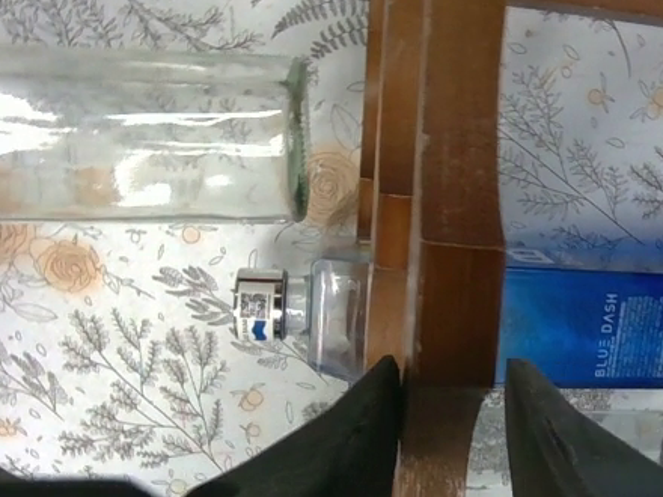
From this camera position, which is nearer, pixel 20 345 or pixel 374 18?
pixel 374 18

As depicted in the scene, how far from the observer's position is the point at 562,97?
36.2cm

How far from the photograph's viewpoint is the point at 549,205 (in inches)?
14.62

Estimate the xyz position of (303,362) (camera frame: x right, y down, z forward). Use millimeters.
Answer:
(-15, 66, 383)

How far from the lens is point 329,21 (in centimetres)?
35.7

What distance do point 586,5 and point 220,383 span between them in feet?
0.940

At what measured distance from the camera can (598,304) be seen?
0.287 meters

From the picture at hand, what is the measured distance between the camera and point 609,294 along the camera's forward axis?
0.287 m

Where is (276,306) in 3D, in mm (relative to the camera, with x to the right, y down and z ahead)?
(-23, 26, 302)

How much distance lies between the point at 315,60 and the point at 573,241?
179 millimetres

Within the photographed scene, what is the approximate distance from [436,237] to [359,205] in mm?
237

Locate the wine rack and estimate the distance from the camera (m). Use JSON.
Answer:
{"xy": [454, 145], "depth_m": 0.124}

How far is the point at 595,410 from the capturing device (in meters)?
0.388

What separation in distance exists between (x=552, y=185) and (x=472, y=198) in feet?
0.886

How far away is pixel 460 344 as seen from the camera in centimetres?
11.9

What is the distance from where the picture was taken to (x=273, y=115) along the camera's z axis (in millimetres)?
234

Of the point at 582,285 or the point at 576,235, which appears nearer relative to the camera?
the point at 582,285

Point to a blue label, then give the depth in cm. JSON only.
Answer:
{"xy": [657, 323], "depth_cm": 28.8}

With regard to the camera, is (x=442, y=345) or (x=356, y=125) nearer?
(x=442, y=345)
